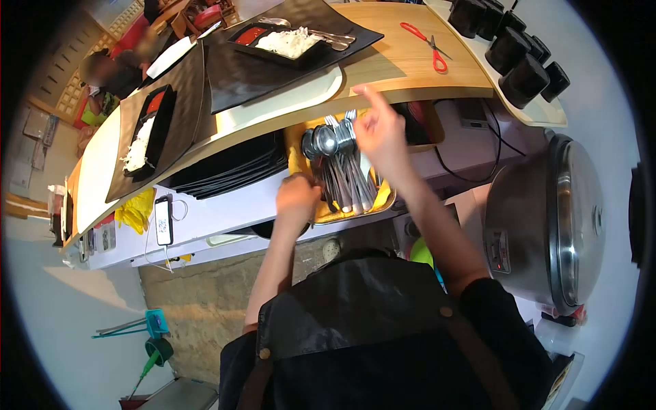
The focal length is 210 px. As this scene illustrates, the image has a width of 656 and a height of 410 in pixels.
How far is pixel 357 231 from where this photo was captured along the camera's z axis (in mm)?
1333

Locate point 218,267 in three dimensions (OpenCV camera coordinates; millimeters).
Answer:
(-820, 386, 1417)

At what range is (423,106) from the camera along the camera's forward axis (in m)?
0.429

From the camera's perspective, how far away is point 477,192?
0.421 meters

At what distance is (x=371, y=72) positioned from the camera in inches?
10.10

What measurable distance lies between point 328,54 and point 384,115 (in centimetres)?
12.4

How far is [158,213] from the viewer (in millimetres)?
508

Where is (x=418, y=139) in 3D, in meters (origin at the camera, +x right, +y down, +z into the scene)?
(0.227, -0.190, 0.451)

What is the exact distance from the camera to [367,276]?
0.251 m

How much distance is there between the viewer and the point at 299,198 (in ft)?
1.085

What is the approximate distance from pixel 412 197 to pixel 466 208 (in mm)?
340

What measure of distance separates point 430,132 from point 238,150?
0.484 metres

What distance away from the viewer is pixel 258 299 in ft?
1.060

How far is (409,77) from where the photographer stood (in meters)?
0.248

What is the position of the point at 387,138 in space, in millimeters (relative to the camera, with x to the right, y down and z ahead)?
(77, -98, 240)
